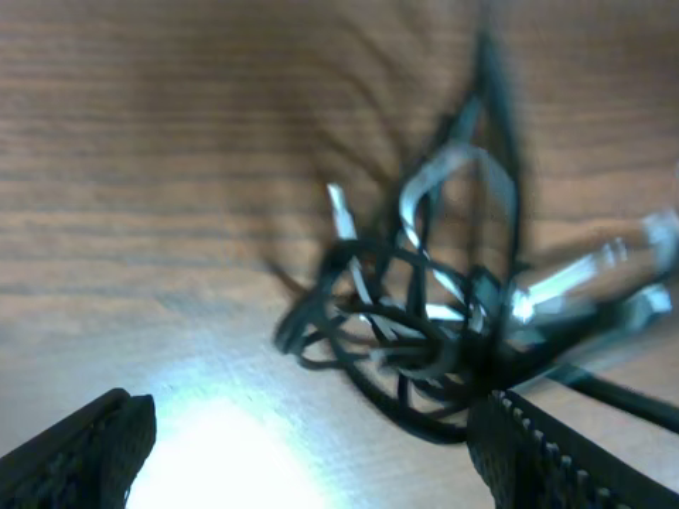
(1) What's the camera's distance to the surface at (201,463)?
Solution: Relative to the camera, the surface at (201,463) sits at a depth of 8.2 inches.
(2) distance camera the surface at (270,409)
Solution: The depth of the surface at (270,409) is 8.6 inches.
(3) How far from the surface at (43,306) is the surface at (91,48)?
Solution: Between the surface at (91,48) and the surface at (43,306), the distance is 4.4 inches.
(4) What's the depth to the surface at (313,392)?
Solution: The distance between the lens and the surface at (313,392) is 8.9 inches.
